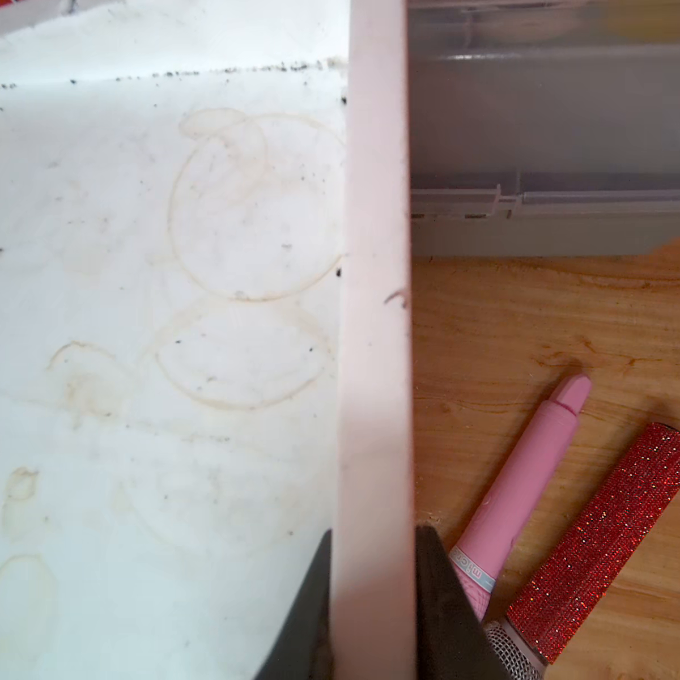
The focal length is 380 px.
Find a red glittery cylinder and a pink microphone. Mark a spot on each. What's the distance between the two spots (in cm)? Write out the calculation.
Red glittery cylinder: at (551, 607), depth ≈ 26.9 cm
Pink microphone: at (483, 548), depth ≈ 28.4 cm
Offset in the image plane ≈ 5.4 cm
Depth offset = 28.4 − 26.9 = 1.5 cm
Distance = √(offset in the image plane² + depth offset²) = √(5.4² + 1.5²) = 5.6 cm
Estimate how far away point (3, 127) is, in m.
0.141
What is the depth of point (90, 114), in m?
0.138
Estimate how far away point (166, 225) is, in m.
0.124
